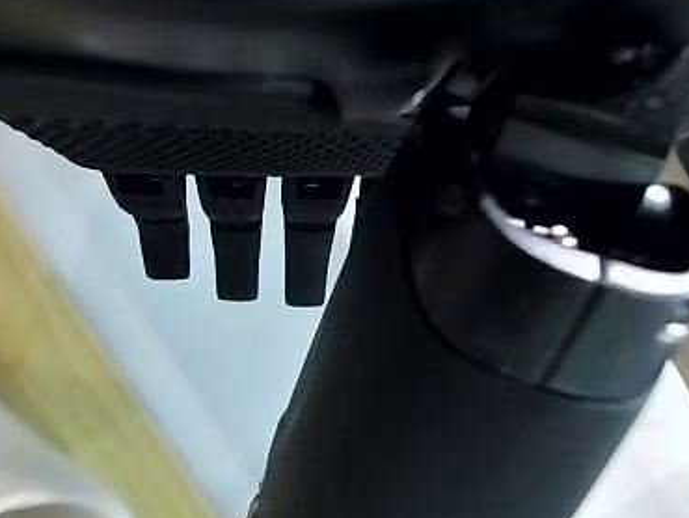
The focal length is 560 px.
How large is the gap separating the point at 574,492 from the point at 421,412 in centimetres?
2.2

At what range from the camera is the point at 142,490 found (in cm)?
28.2

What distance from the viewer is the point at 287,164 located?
89 mm

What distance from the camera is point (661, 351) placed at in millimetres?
58

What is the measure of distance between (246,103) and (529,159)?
0.092ft

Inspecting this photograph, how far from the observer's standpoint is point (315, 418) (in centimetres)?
7.1

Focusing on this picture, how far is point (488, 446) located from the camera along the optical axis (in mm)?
60

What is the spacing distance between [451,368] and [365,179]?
43 mm

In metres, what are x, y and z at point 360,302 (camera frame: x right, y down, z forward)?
(0.002, 0.005, 0.064)

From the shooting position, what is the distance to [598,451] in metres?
0.064

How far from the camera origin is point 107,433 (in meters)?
0.278

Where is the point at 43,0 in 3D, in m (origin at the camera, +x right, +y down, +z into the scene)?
(-0.025, -0.021, 0.045)

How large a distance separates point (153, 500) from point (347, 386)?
264 millimetres

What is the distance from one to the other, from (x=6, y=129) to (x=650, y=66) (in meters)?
0.341

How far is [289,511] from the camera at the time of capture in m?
0.074

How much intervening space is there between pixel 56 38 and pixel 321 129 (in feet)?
0.092

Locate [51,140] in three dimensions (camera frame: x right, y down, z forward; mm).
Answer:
(-37, -15, 69)

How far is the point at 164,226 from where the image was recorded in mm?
143
